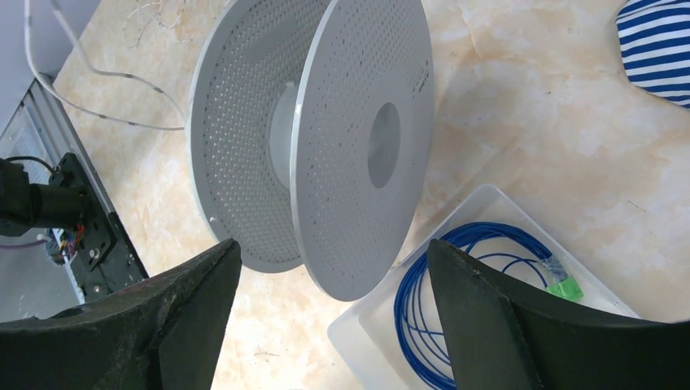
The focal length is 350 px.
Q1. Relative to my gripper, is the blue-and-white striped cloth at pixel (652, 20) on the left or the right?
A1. right

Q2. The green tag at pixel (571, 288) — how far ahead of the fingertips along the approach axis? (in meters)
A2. 0.028m

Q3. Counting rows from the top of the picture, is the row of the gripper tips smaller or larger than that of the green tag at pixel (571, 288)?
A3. smaller

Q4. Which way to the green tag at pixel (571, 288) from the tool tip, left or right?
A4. right

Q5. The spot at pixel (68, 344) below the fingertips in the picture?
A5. yes

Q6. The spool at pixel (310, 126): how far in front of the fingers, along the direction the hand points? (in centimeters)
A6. 3.4cm

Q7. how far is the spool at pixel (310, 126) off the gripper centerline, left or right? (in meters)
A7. 0.010m to the left

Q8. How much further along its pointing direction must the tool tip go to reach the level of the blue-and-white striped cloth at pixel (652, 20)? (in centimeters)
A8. 15.7cm

